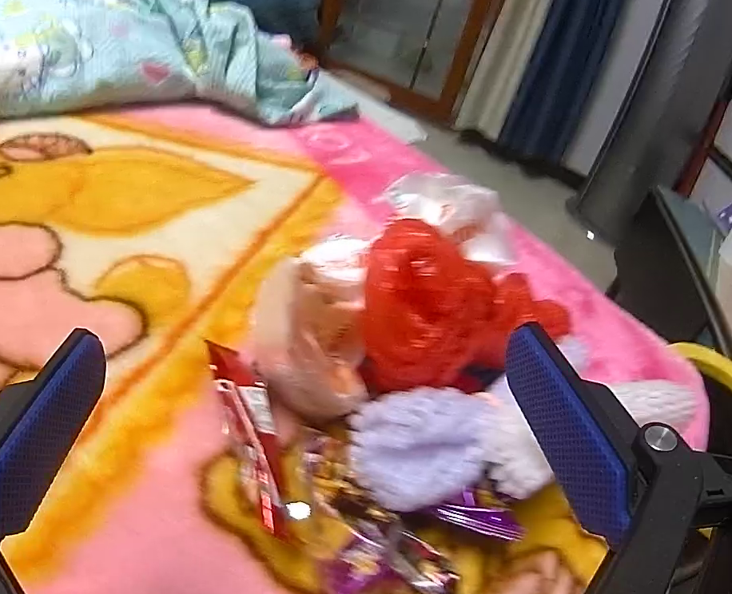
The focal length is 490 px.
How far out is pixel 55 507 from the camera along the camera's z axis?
0.518 ft

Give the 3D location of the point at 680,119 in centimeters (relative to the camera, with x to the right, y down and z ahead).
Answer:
(129.1, -62.3, 158.8)

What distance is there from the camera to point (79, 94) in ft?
1.19

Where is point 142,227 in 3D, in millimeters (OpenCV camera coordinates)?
(-146, -42, 297)

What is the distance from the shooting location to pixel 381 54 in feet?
7.98

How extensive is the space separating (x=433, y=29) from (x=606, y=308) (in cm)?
230.5

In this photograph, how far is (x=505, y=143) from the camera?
7.125 feet

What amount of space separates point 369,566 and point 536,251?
0.35 m

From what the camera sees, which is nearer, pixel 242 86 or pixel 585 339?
pixel 585 339

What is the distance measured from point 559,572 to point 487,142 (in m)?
2.29

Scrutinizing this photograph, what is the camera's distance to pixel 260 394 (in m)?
0.22

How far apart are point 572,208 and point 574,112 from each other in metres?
0.44

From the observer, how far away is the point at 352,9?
2.33 metres

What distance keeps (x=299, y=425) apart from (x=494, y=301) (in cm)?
11.2

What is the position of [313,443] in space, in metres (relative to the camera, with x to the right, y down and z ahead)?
(-0.022, 0.067, 0.217)

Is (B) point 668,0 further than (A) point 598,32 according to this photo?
No

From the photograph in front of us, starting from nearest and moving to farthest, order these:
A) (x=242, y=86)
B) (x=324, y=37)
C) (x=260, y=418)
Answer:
(x=260, y=418), (x=242, y=86), (x=324, y=37)

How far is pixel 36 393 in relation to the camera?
77mm

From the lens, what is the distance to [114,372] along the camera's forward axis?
0.709ft

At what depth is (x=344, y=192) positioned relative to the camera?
41.8 cm

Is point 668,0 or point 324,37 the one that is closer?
point 668,0

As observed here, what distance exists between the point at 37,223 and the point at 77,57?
20.6cm

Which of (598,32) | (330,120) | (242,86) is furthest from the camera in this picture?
(598,32)
